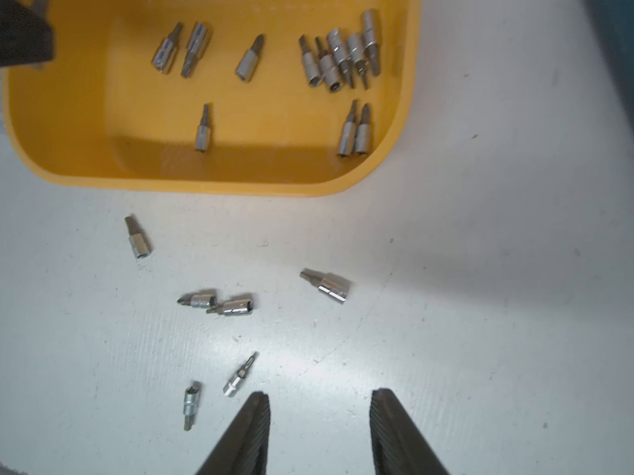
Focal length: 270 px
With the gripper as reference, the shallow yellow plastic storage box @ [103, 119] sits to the left.
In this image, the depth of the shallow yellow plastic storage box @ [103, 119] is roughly 221 millimeters.
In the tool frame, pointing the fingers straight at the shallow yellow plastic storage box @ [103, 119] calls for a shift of 166 millimeters left and 76 millimeters up.
